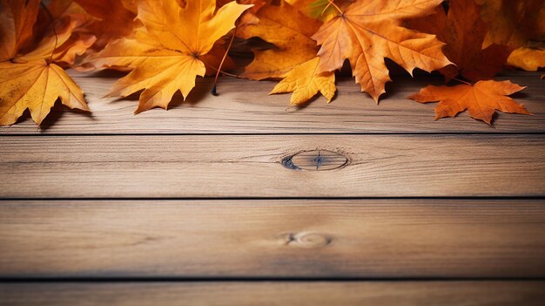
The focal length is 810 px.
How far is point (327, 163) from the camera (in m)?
0.47
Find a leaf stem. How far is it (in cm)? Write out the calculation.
Pixel: (221, 63)
Edge pixels: (211, 93), (235, 27)
Span in pixels = sqrt((235 - 211)^2 + (93 - 27)^2) = 70 px
Actual span: about 4.7 cm
Distance = focal length * actual span / span in pixels = 810 * 4.7 / 70 = 54.4 cm
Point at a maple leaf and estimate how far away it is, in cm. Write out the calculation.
Pixel: (473, 99)
Edge pixels: (409, 98), (530, 113)
Span in pixels = sqrt((530 - 409)^2 + (113 - 98)^2) = 122 px
Actual span: about 7.7 cm
Distance = focal length * actual span / span in pixels = 810 * 7.7 / 122 = 51.1 cm
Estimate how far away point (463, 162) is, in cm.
46.9
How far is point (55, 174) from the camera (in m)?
0.47
